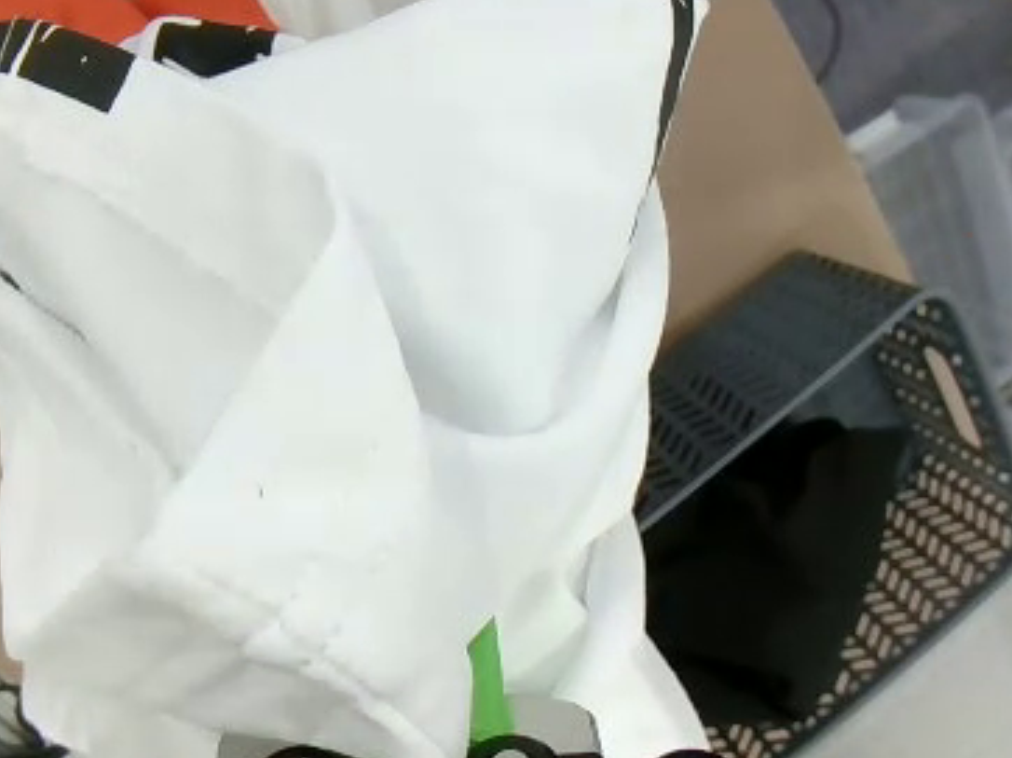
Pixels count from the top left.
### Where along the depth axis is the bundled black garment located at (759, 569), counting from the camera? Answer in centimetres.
47.6 centimetres.

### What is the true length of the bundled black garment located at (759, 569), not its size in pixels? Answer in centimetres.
16.0 centimetres.

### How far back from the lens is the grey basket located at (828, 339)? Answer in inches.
19.5 inches.

